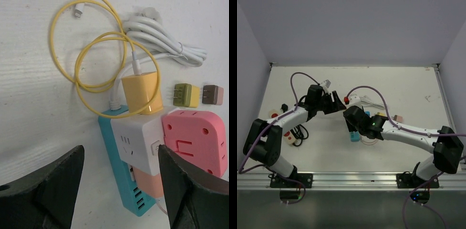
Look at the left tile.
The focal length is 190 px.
How far should the end effector advance along its axis to be level with the yellow plug near (141, 93)?
Answer: Roughly 6.2 centimeters
In this wrist-cam shot, is the yellow plug near (141, 93) on the left or the right side of the fingers?
Answer: Right
Is the socket near (131, 140) left or right of the gripper, and by how much?
Answer: 0.8 centimeters right
How far does the camera sit from the socket near (131, 140)?
Answer: Roughly 19.1 centimeters
